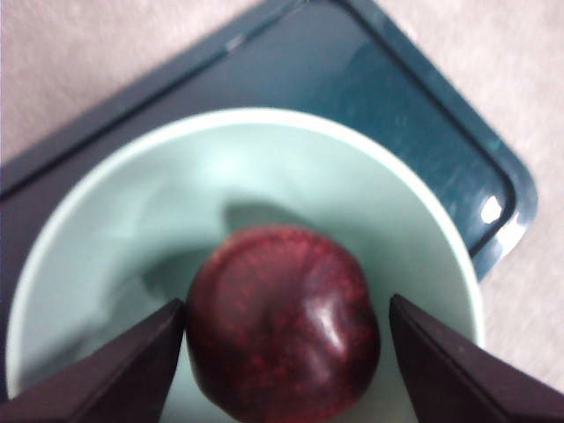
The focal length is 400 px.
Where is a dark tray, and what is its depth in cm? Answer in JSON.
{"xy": [397, 88], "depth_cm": 19.7}
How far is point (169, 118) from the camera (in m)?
0.173
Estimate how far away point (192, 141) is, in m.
0.120
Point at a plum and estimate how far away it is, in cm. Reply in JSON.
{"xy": [282, 327], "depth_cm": 9.4}
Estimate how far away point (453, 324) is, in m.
0.125
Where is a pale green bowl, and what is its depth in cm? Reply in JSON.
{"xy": [264, 120], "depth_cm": 12.0}
